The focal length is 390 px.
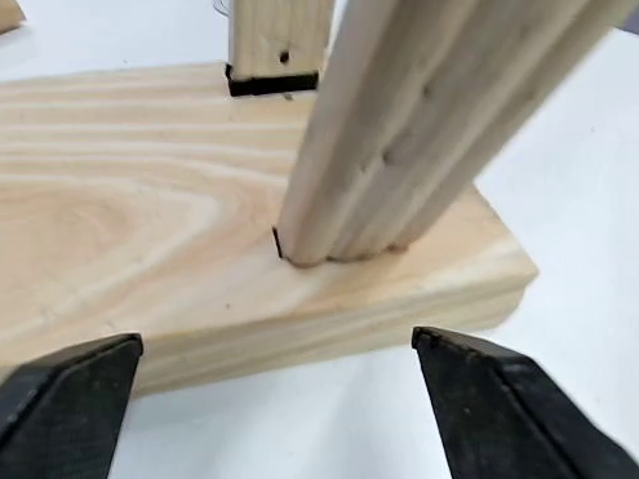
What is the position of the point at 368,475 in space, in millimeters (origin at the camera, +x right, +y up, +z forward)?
(13, -63, 98)

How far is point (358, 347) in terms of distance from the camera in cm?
12.3

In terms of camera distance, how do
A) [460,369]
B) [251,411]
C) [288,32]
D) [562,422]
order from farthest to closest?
[288,32], [251,411], [460,369], [562,422]

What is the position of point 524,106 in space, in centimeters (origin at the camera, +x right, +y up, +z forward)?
(3.8, 2.4, 8.1)

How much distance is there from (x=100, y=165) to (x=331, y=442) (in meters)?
0.12

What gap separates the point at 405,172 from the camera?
89 mm

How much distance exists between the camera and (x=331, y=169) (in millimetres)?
86

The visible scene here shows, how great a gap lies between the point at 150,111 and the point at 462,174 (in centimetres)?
12.9

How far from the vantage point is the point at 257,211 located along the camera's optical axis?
130 mm

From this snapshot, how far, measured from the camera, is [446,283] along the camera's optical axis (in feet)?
0.39

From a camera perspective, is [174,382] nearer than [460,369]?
No

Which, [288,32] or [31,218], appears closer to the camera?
[31,218]

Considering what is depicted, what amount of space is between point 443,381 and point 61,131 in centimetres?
16.2

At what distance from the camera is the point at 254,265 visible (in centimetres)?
11.6

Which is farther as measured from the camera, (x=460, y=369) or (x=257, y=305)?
(x=257, y=305)

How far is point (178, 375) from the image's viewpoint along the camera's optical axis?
109mm

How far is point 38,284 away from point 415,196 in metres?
0.10

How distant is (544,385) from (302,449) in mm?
64

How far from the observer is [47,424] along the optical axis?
0.06 metres

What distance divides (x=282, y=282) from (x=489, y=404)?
2.50 inches

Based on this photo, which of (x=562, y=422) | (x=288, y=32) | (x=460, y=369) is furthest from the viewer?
(x=288, y=32)

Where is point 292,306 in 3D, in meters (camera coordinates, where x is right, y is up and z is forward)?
(-0.008, -0.019, 0.108)

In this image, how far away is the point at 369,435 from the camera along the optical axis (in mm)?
105
